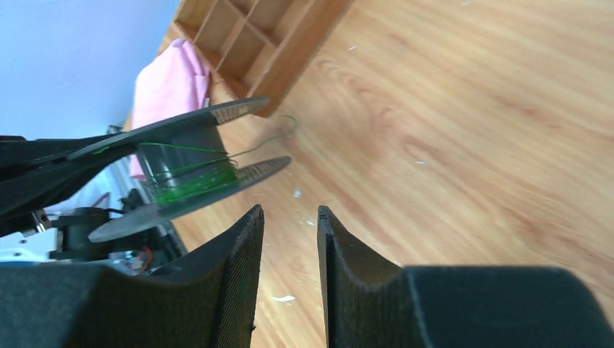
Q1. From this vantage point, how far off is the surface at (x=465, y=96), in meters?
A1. It's roughly 0.299 m from the lens.

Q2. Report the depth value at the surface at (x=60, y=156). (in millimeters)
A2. About 217 mm from the camera.

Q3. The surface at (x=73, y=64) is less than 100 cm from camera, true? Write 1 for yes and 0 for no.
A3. 1

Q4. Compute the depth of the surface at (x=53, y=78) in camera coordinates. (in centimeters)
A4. About 62.0 cm.

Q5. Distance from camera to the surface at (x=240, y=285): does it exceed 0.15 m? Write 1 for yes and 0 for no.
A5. 0

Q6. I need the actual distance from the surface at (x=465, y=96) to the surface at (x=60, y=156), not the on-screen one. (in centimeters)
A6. It's about 34.4 cm.

